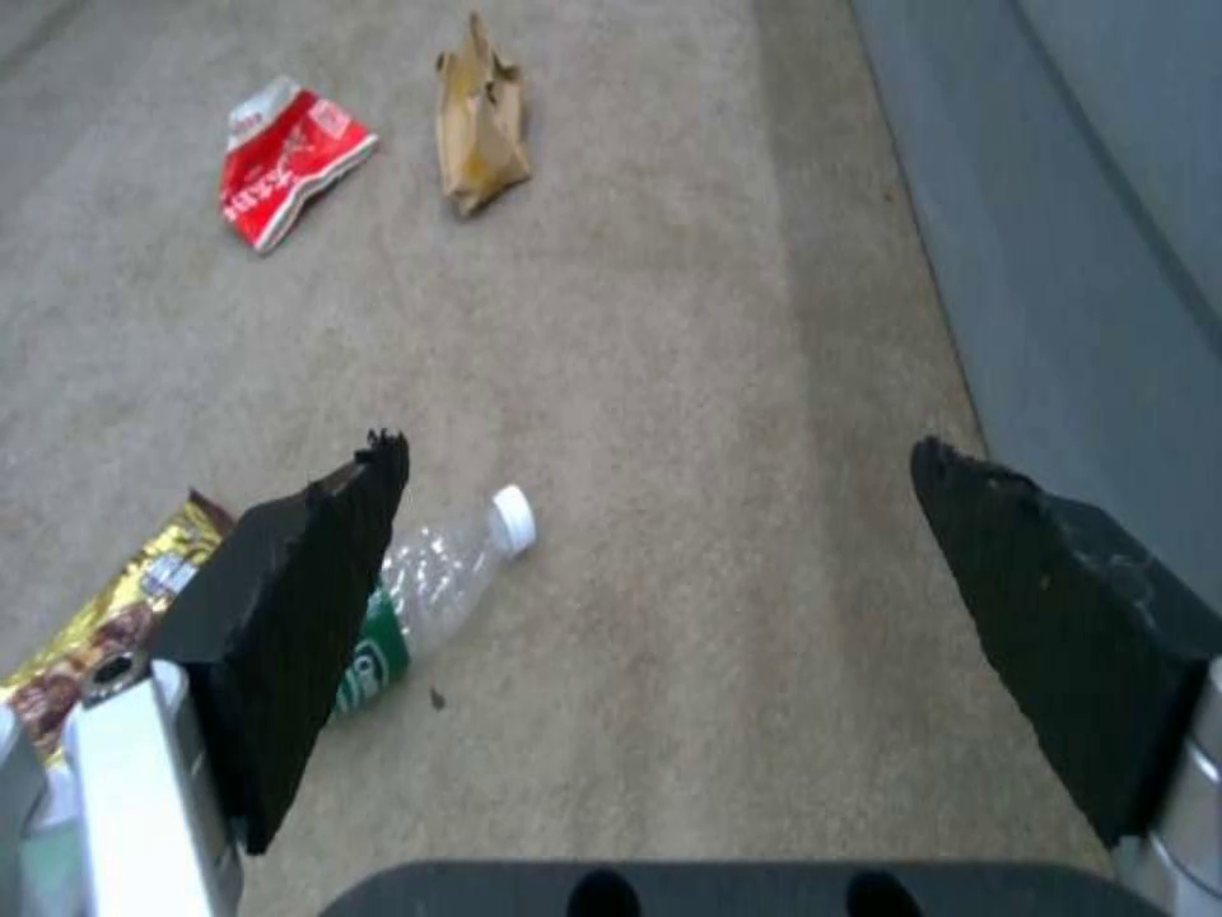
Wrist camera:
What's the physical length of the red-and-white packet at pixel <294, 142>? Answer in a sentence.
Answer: That's around 5.8 inches.
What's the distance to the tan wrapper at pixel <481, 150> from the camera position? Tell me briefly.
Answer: Around 22.7 inches.
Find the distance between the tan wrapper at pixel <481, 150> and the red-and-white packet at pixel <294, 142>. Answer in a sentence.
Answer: That's roughly 8.4 inches.
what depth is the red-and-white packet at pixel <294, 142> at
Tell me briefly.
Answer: Approximately 24.9 inches.
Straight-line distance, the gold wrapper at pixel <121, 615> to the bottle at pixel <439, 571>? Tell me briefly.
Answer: Around 8.4 inches.
